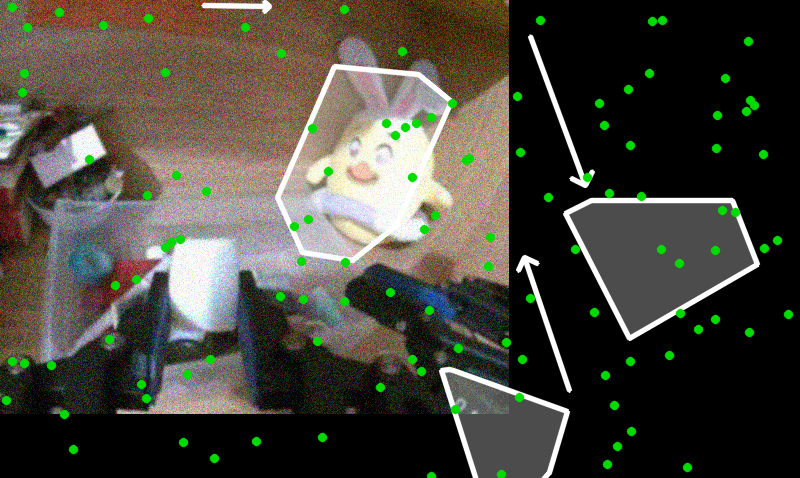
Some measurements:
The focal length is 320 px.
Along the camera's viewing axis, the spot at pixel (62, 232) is 22.2 cm out.
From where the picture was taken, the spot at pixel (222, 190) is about 44.7 cm away.
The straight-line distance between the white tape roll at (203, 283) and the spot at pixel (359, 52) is 38.6 cm.
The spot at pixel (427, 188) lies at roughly 36.4 cm from the camera.
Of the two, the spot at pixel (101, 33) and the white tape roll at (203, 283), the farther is the spot at pixel (101, 33).
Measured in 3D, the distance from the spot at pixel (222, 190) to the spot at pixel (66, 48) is 28.0 cm.
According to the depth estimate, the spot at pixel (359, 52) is 37.0 cm from the camera.
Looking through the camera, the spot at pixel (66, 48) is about 25.6 cm away.
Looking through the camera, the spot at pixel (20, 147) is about 22.8 cm away.
